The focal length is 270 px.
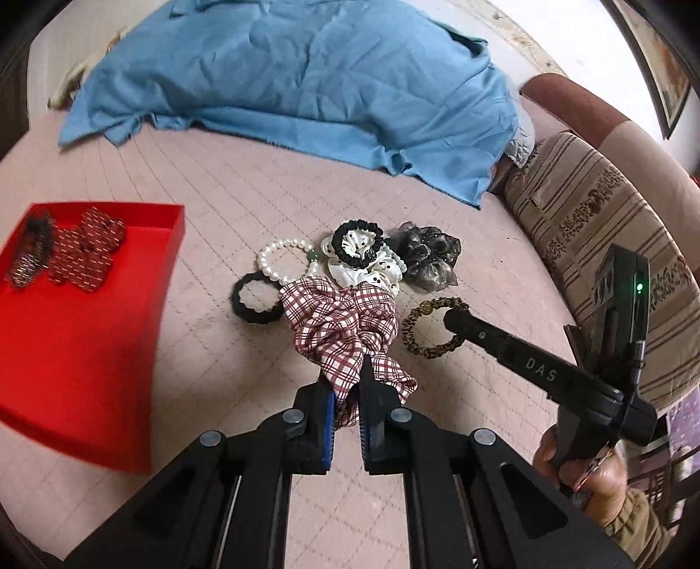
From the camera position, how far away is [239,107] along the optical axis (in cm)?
37.6

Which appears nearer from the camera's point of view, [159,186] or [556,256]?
[159,186]

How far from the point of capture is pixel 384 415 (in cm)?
8.0

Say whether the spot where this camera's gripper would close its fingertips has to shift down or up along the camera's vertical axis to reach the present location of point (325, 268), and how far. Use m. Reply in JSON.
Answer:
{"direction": "up", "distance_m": 0.062}

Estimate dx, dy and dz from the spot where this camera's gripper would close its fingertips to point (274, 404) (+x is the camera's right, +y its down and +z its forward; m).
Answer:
(-0.055, 0.049, 0.057)

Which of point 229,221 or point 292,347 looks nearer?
point 292,347

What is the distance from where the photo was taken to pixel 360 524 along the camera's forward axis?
148 mm

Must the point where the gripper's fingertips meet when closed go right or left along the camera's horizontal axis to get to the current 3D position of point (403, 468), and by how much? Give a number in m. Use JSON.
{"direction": "right", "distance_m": 0.017}

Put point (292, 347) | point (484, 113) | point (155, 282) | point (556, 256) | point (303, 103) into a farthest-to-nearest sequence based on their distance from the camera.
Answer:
point (556, 256) → point (484, 113) → point (303, 103) → point (292, 347) → point (155, 282)

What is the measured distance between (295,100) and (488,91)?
434mm

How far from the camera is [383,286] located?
280mm

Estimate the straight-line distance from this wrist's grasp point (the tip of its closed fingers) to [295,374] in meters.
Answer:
0.094

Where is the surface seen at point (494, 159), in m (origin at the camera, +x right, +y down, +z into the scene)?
(0.346, -0.315, 0.507)

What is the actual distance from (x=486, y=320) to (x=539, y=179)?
518 mm

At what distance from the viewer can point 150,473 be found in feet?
0.376

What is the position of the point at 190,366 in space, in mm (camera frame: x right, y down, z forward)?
(-121, 56, 177)

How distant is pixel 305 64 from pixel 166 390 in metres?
0.504

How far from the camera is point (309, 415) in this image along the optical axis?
0.082 meters

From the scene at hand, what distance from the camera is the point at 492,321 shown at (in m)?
0.338

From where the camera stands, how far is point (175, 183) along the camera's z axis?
275 mm

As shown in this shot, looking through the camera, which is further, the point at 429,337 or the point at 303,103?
the point at 303,103

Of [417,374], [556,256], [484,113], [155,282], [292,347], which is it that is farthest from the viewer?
[556,256]

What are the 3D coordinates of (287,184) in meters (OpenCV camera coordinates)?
(-0.084, -0.153, 0.346)

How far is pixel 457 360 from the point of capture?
27.9 centimetres

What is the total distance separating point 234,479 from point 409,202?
450 mm

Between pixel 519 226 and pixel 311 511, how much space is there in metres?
0.769

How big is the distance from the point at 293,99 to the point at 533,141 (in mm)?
636
